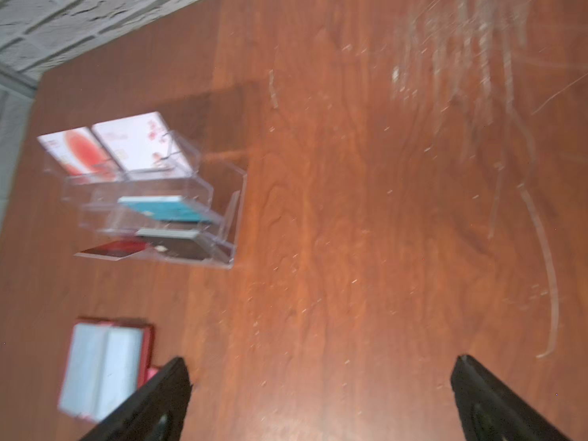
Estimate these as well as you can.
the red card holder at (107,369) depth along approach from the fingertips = 0.149 m
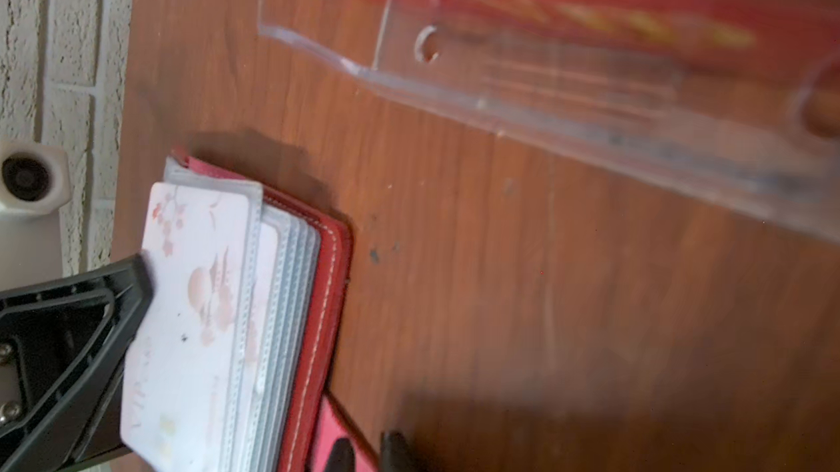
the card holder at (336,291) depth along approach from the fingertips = 0.032 m
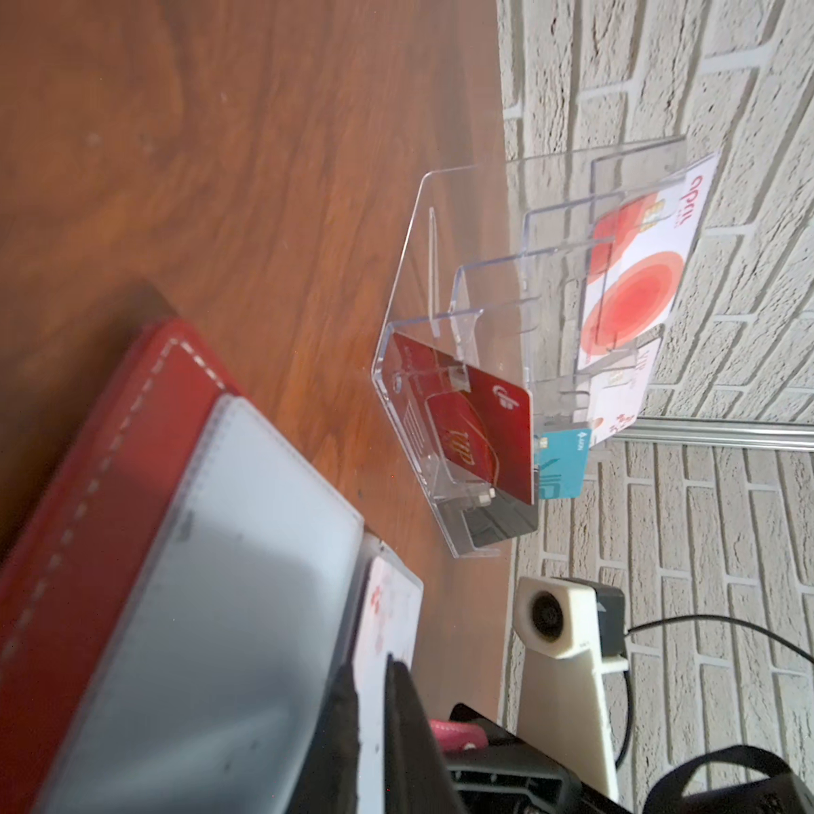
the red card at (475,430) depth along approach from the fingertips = 0.095 m
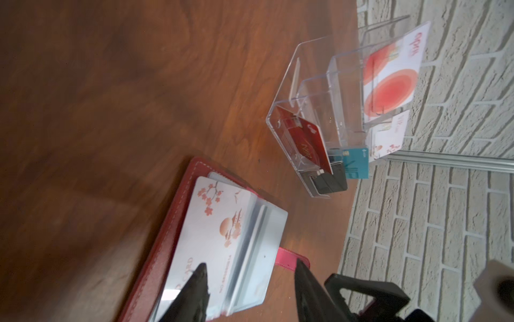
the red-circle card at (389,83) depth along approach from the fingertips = 0.143 m
